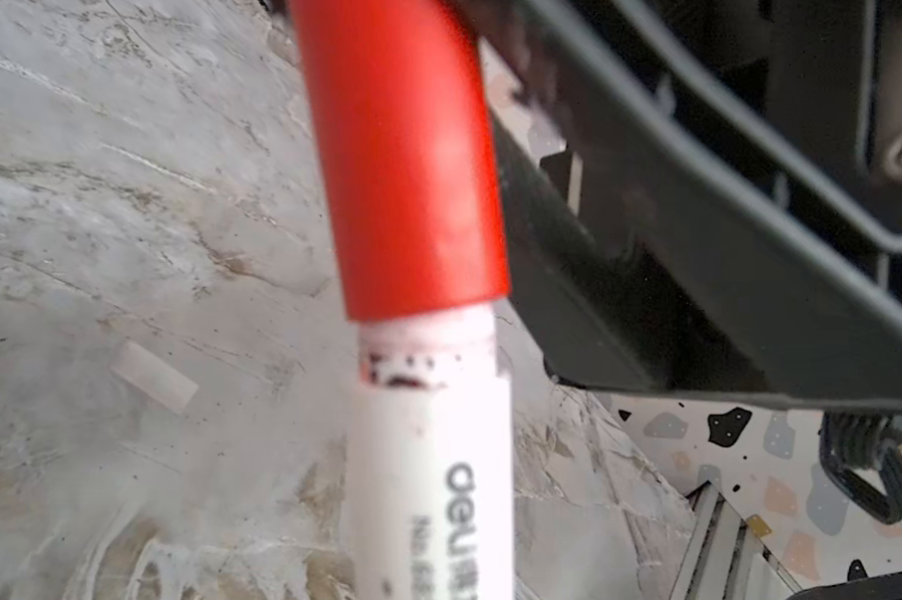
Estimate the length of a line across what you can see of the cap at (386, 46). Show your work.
Physical size ≈ 1.4 cm
Opposite edges: (301, 63), (464, 32)
Apparent size = √((464 - 301)² + (63 - 32)²) = 166 px
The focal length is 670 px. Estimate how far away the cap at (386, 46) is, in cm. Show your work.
Distance from the camera = focal length · physical size / apparent size = 670 · 1.4 / 166 = 5.7 cm
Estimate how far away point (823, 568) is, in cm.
62.1
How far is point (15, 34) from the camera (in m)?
0.404
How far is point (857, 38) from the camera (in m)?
0.081
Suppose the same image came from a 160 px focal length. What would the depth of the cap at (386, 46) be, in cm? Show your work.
Distance from the camera = focal length · physical size / apparent size = 160 · 1.4 / 166 = 1.3 cm
